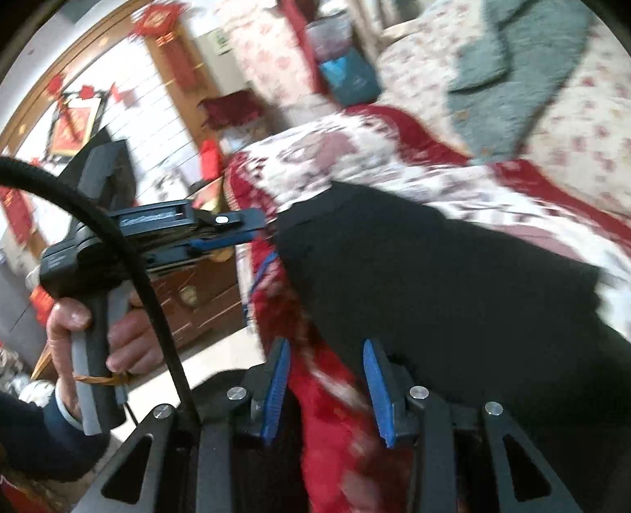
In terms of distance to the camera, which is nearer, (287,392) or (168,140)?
(287,392)

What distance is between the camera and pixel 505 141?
334 mm

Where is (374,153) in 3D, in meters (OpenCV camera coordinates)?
(0.132, -0.237, 0.537)

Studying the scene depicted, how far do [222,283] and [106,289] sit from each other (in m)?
0.731

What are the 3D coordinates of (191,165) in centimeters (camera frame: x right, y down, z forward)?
(-96.4, -72.9, 172.9)

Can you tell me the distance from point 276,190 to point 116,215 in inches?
17.02

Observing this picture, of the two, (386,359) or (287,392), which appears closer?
(386,359)

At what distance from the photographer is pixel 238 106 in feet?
4.218

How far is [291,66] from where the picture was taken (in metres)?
1.227

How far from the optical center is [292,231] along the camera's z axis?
25.2 cm

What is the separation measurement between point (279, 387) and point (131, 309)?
136mm

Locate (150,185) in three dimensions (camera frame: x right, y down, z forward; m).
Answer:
(-1.326, -0.602, 1.680)

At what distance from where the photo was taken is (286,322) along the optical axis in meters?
0.219

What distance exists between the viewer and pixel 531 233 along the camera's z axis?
0.580 ft

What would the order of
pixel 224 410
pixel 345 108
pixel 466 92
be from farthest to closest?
pixel 345 108 > pixel 466 92 > pixel 224 410

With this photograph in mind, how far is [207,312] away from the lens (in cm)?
85.5

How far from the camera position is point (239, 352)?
0.849 metres

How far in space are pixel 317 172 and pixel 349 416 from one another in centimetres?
48.6

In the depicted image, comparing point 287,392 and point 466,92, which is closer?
point 287,392

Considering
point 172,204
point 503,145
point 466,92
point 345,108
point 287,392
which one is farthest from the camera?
point 345,108

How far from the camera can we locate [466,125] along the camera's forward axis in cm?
43.1

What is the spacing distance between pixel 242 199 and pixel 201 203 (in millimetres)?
470

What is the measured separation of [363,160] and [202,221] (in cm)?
46.4
